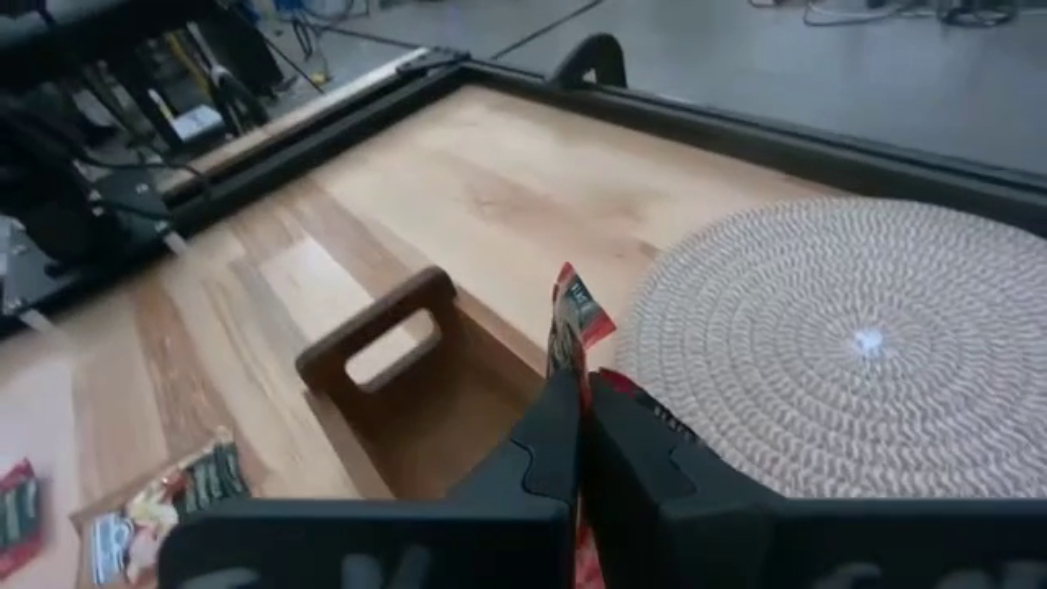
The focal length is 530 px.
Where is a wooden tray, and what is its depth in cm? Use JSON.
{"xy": [434, 411], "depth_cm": 23.8}
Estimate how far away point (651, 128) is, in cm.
37.9
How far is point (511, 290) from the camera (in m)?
0.299
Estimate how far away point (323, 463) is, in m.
0.244
